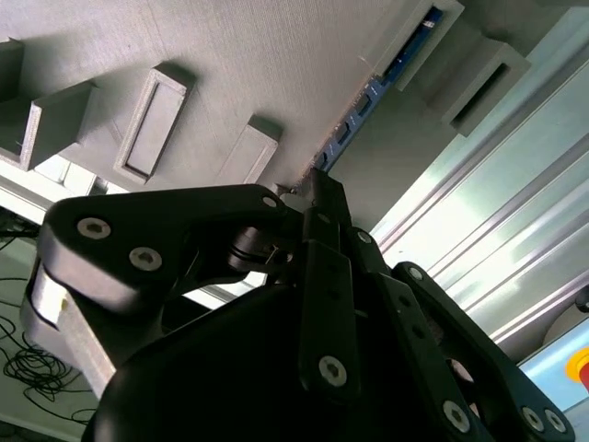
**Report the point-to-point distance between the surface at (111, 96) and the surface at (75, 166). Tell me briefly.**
2.1 inches or so.

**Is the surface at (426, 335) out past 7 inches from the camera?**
No.

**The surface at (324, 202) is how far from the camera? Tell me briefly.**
About 5.3 inches from the camera.

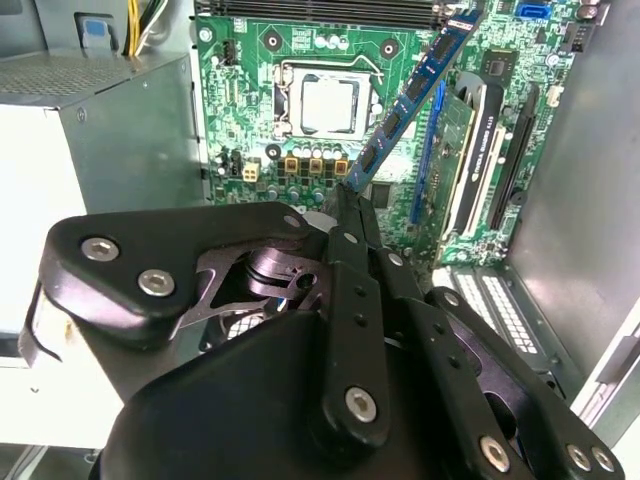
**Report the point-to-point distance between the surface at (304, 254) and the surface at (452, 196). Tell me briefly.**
5.5 inches or so.

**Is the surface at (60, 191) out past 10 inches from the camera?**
No.

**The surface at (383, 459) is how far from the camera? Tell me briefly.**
About 2.6 inches from the camera.

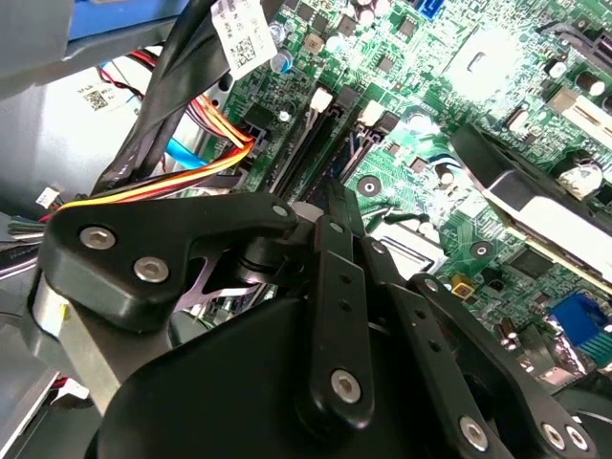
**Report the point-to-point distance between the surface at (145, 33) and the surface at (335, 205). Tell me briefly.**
3.3 inches or so.

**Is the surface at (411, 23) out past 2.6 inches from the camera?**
Yes.

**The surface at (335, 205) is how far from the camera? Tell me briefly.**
About 5.9 inches from the camera.

